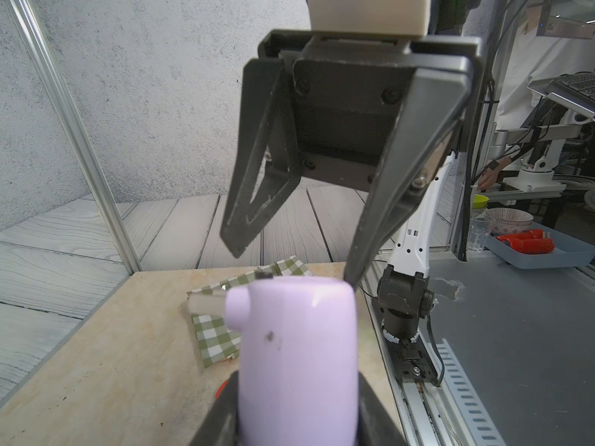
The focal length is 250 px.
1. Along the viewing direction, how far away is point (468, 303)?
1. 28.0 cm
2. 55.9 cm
2
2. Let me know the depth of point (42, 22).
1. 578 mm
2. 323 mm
1
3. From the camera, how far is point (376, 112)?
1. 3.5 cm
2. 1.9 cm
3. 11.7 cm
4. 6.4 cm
3
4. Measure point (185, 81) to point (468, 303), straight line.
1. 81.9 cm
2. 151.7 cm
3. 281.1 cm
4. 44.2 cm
1
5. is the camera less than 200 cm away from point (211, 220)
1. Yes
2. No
1
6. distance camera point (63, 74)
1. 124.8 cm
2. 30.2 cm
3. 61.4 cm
3
